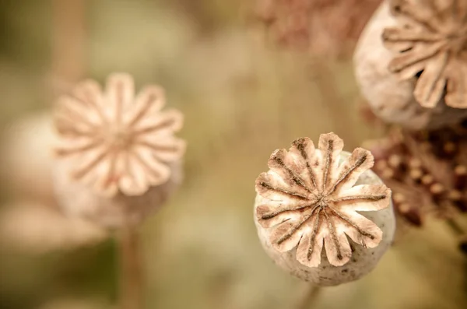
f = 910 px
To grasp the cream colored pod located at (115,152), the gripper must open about 3.3 cm.
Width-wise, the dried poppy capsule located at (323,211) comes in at 3.1 cm.
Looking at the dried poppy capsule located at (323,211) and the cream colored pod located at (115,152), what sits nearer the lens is the dried poppy capsule.
